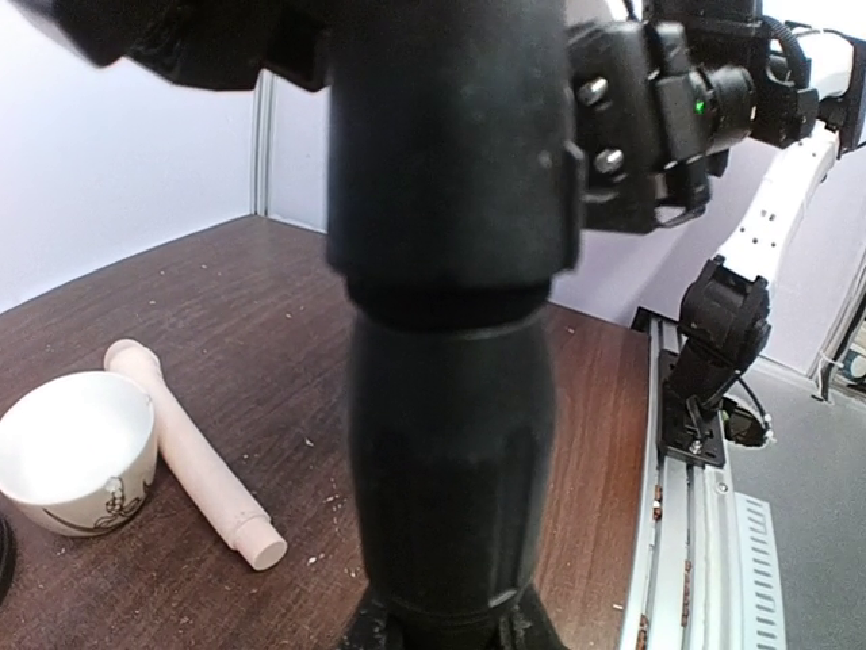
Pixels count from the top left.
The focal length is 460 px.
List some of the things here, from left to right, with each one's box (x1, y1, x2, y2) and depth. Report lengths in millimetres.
1. white ceramic bowl: [0, 371, 157, 536]; 238 mm
2. light pink rolling pin: [104, 340, 287, 571]; 228 mm

